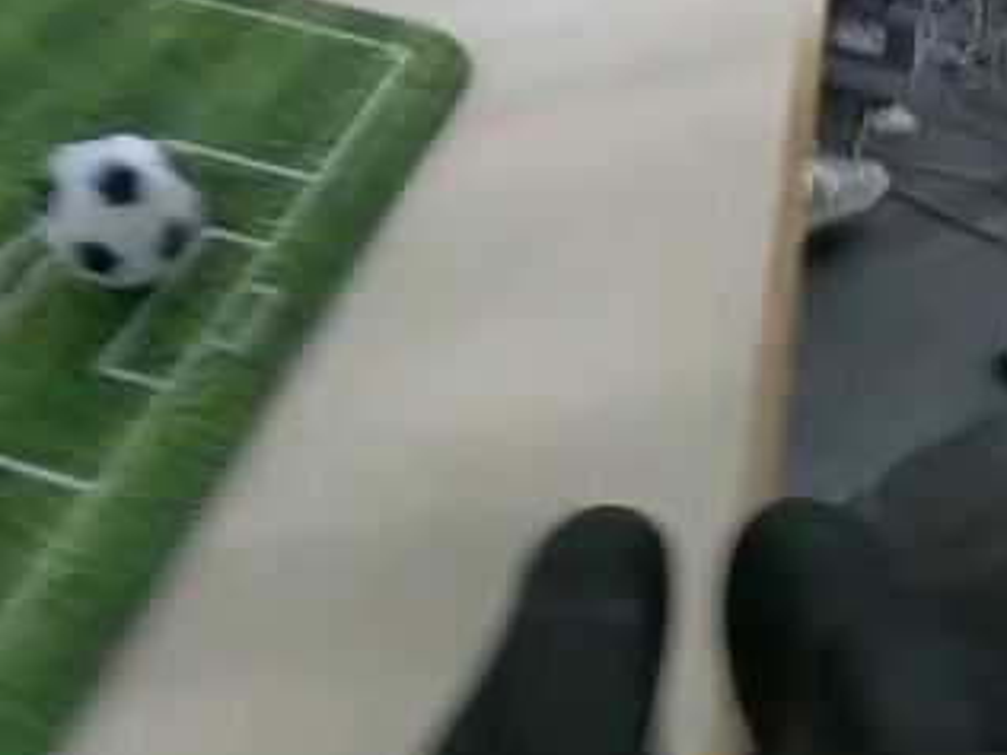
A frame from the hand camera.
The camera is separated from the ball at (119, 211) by 18.7 cm.
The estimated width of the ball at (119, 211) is 2.4 cm.
